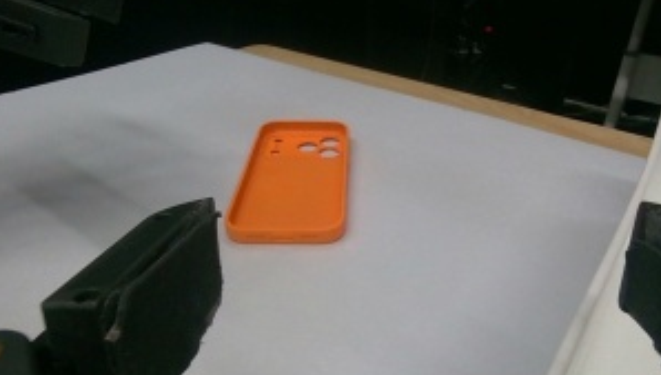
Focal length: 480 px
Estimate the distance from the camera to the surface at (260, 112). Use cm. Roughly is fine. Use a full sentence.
From the lens, the surface at (260, 112) is about 48 cm away.
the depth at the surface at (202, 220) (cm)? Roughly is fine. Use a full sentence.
Looking through the camera, the surface at (202, 220) is about 9 cm away.
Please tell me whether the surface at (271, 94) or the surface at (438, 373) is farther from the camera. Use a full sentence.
Depth comparison of the surface at (271, 94) and the surface at (438, 373): the farther is the surface at (271, 94).
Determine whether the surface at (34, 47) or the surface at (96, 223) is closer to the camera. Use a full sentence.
Looking at the surface at (34, 47) and the surface at (96, 223), the camera sits closer to the surface at (34, 47).
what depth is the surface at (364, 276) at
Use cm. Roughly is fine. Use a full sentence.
The surface at (364, 276) lies at roughly 27 cm from the camera.
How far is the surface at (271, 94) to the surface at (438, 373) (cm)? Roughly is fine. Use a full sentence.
distance from the surface at (271, 94) to the surface at (438, 373) is roughly 37 cm
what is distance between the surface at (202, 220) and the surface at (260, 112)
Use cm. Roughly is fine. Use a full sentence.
As the crow flies, the surface at (202, 220) to the surface at (260, 112) is 40 cm.
